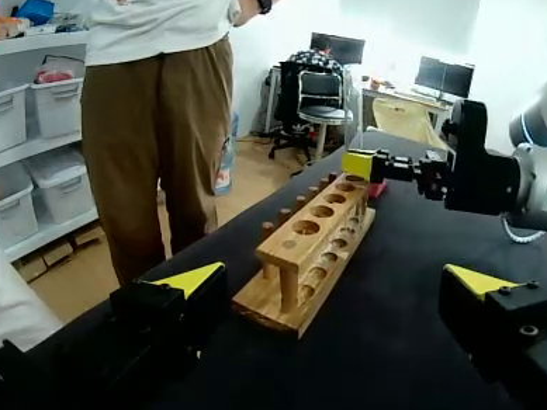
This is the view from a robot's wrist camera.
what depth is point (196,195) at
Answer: 70.9 centimeters.
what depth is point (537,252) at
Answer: 34.0 centimeters.
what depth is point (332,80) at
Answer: 185.8 centimeters.
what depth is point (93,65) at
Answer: 44.8 centimeters.
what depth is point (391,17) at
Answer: 214.0 centimeters.
